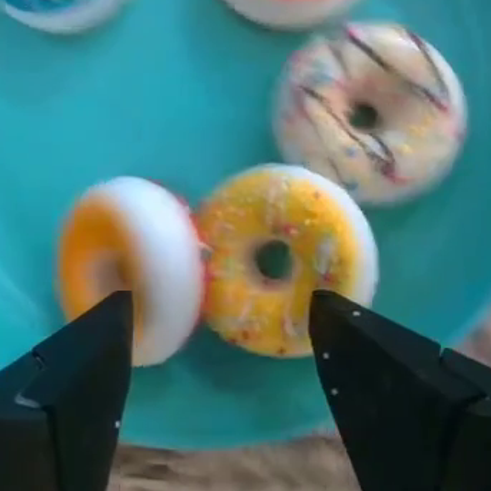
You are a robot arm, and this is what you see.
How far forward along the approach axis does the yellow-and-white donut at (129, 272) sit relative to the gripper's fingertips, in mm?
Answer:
I'd say 11 millimeters.
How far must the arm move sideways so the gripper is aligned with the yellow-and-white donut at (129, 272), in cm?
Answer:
Maybe 2.5 centimeters left.
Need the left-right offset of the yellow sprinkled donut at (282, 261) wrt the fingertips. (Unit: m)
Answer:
Roughly 0.015 meters right for the yellow sprinkled donut at (282, 261).
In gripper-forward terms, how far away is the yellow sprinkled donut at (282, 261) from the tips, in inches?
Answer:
0.7 inches in the pointing direction.
